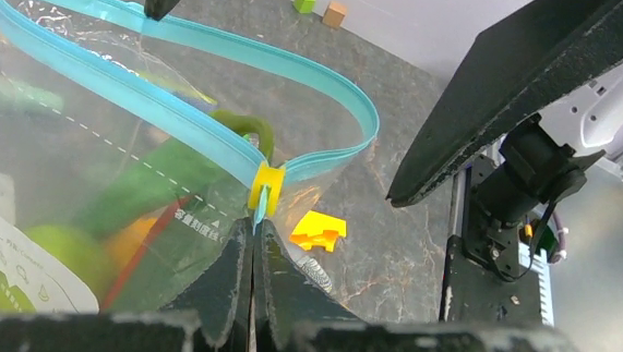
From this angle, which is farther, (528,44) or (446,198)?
(446,198)

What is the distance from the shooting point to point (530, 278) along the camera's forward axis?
57.8 cm

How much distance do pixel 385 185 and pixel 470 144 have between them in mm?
452

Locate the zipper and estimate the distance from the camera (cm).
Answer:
(117,90), 15.6 cm

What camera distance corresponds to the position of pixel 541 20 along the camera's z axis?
13.9 cm

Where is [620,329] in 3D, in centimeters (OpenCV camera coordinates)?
(35.5, 17.8, 58.5)

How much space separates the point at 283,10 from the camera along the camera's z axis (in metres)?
0.765

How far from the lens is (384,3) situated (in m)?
0.794

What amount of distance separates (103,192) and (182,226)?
0.035 m

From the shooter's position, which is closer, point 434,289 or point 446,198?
point 434,289

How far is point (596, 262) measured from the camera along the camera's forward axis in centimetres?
65.6

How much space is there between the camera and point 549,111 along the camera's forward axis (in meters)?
0.522

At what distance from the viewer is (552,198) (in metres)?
0.542

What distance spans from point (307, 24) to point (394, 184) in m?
0.666

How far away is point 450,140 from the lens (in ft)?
0.452

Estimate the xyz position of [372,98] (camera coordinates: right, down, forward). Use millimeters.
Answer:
(87, -113, 700)

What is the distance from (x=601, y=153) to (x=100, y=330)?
584mm

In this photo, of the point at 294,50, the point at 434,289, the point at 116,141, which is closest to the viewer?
the point at 116,141
